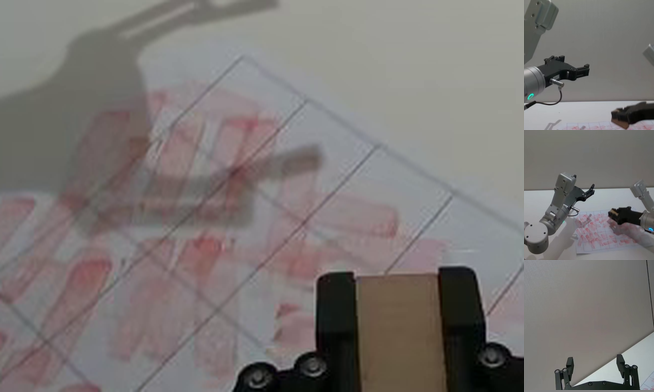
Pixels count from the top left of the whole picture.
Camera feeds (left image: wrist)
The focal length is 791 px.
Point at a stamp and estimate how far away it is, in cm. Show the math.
Position in the image: (399, 362)
Endpoints: (358, 367), (444, 362)
Span in the image = sqrt((444 - 358)^2 + (367 - 362)^2) = 86 px
Actual span: about 1.6 cm
Distance from the camera = focal length * actual span / span in the image = 791 * 1.6 / 86 = 14.7 cm
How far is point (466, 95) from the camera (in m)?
0.28
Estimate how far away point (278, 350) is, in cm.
22.7
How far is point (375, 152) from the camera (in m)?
0.27
